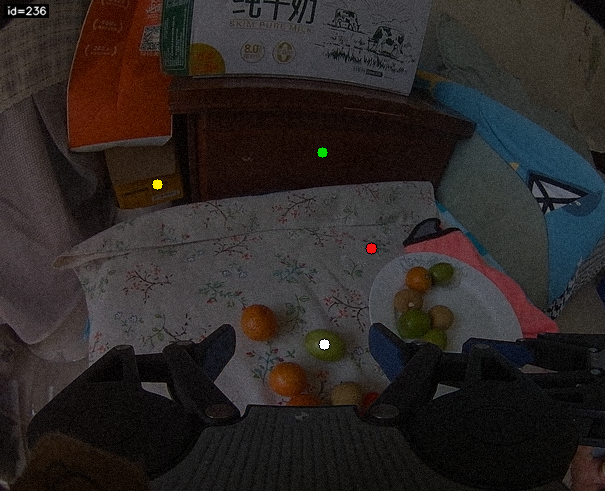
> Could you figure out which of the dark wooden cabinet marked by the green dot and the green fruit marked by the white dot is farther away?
The dark wooden cabinet.
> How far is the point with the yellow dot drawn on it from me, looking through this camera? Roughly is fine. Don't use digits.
Forty-five centimetres.
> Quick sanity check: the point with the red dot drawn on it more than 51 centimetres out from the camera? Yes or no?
No.
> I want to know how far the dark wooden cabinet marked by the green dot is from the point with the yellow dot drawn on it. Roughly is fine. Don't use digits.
Thirty centimetres.
